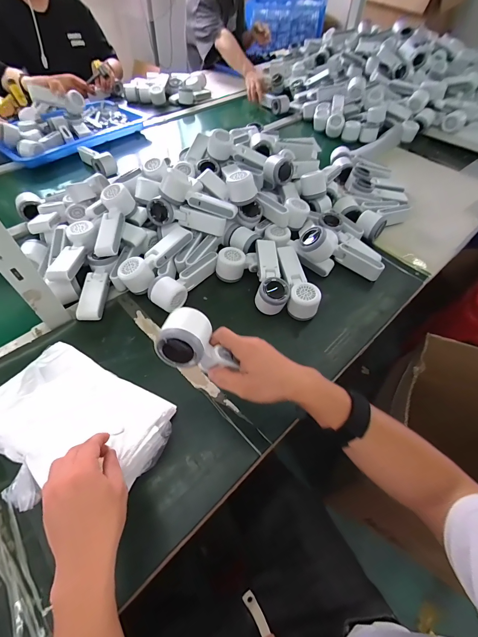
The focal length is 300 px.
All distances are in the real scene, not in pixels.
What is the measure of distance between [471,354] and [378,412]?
551 mm

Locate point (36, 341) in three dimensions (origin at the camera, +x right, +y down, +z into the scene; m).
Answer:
(-0.354, 0.040, 0.521)

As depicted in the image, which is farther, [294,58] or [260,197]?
[294,58]

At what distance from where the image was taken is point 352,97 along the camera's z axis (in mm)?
1048

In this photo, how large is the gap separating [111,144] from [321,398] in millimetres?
1128

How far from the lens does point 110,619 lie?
0.26m

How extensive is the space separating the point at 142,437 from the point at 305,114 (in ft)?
4.15

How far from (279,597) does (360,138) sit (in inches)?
48.97

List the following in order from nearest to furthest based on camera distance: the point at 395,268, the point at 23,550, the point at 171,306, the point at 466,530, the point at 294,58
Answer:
1. the point at 466,530
2. the point at 23,550
3. the point at 171,306
4. the point at 395,268
5. the point at 294,58

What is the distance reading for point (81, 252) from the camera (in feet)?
1.93

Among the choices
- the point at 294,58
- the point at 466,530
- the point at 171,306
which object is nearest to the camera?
the point at 466,530

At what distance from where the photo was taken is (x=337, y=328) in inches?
22.40

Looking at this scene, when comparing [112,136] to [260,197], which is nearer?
[260,197]

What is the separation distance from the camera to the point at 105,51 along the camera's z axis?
1449 millimetres

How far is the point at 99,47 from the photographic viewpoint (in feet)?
4.68

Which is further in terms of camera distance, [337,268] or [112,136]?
[112,136]

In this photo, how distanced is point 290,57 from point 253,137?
3.199ft

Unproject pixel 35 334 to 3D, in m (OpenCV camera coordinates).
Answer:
(-0.373, 0.029, 0.545)

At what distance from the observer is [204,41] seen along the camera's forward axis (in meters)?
1.40

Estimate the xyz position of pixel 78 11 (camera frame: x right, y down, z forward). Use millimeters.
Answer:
(-705, -1348, 1308)

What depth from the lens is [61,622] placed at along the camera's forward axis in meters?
0.25

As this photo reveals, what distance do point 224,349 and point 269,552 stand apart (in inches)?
15.29

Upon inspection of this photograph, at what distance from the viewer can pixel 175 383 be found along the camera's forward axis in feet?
1.63
